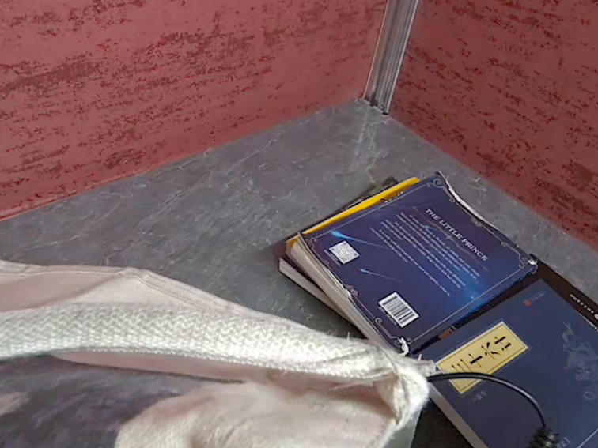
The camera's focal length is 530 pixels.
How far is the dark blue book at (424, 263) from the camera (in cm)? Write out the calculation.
Actual size: about 14.4 cm
Opposite edges: (383, 202), (463, 319)
Apparent size = sqrt((463 - 383)^2 + (319 - 202)^2) = 142 px
Distance = focal length * actual size / apparent size = 530 * 14.4 / 142 = 53.7 cm
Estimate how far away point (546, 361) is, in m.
0.461
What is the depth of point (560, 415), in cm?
42.8
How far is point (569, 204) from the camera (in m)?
0.747
